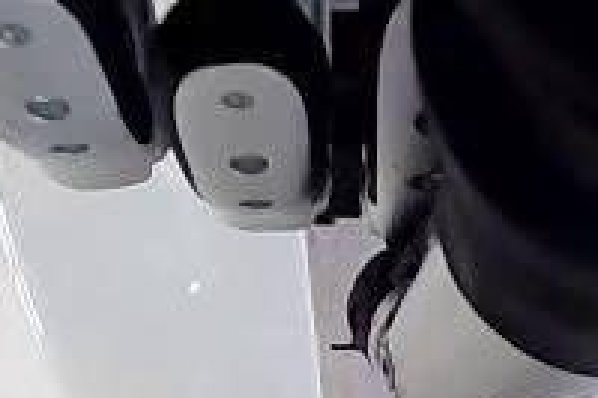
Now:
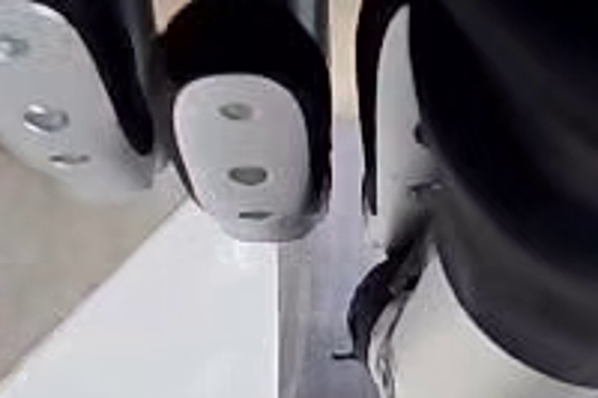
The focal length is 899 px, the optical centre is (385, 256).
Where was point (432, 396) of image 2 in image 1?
on the gripper
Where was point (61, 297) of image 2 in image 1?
out of view
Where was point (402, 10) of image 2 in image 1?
on the gripper
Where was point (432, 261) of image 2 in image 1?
on the gripper
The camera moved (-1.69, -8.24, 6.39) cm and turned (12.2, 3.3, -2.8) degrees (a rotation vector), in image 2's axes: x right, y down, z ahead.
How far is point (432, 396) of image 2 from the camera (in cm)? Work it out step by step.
In image 1: it moves with the camera, so can't triangulate
Estimated depth: about 11.7 cm
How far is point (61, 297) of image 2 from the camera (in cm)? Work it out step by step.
In image 1: out of view, so can't triangulate
Estimated depth: about 16.5 cm
